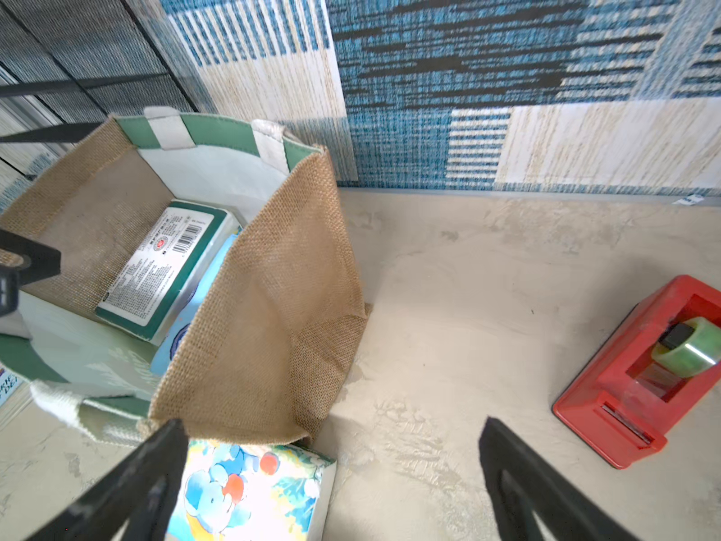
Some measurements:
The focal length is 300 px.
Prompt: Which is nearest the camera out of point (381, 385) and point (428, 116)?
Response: Point (381, 385)

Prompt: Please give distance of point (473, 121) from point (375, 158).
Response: Roughly 14.5 cm

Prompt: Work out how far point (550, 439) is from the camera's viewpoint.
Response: Roughly 30.2 cm

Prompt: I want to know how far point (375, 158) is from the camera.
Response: Roughly 48.3 cm

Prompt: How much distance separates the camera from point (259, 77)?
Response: Roughly 41.3 cm

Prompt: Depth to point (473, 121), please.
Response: Roughly 40.7 cm

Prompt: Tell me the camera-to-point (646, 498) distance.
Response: Roughly 27.6 cm

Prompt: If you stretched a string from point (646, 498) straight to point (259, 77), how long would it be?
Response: Roughly 58.8 cm

